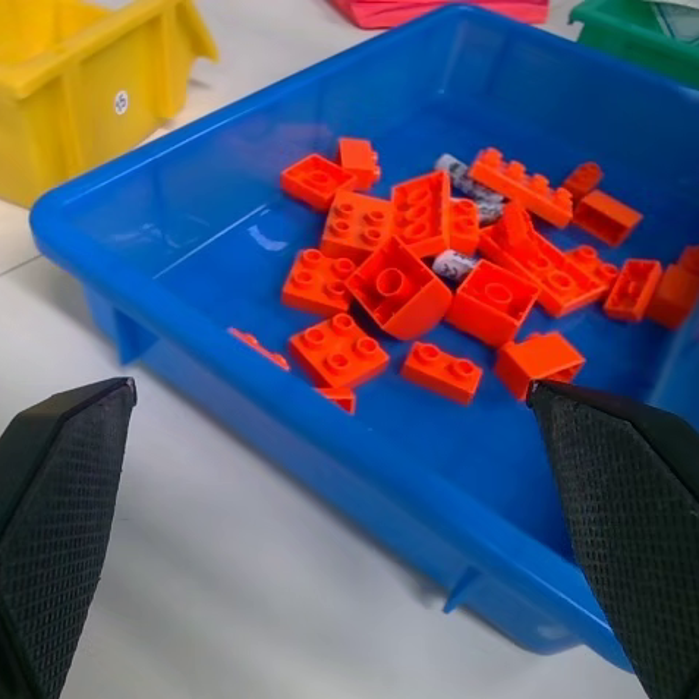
<question>Hit the blue bin at 180,235 from its left side, as seen in the image: would it move toward the picture's middle?</question>
<answer>yes</answer>
<question>Relative to the blue bin at 180,235, is steering to the right a move toward or away from it?</question>
<answer>away from</answer>
